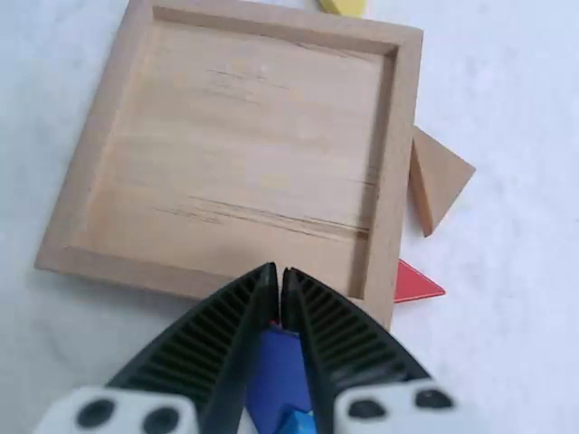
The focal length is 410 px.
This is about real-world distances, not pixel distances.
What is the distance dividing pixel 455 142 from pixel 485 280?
0.182 ft

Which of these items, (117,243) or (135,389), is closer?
(135,389)

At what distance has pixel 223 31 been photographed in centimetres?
17.0

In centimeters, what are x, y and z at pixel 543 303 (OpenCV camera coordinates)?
(8.9, 3.1, 15.0)

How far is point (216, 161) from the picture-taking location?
6.11 inches

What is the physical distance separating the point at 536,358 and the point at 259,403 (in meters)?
0.098

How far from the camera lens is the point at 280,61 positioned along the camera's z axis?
0.551 feet

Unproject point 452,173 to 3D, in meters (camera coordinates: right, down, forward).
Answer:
(0.057, -0.016, 0.151)

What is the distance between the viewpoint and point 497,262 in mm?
152

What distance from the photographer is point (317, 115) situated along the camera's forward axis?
0.163 metres

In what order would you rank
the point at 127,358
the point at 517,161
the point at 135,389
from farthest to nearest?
the point at 517,161 > the point at 127,358 > the point at 135,389

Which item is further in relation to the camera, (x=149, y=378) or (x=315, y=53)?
(x=315, y=53)

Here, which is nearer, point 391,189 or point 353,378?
point 353,378

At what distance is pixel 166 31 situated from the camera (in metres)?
0.168

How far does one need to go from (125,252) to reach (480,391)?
132 millimetres

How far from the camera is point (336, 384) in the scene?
80mm

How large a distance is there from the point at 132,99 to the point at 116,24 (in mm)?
34

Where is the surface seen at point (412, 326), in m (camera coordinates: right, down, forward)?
(0.040, 0.039, 0.145)

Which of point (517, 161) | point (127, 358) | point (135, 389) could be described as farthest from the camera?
point (517, 161)

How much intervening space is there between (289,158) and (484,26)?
0.107 m

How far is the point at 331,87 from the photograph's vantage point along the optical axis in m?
0.166

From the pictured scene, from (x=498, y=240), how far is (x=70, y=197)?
0.159 metres

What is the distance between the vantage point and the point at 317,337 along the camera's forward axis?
96 millimetres
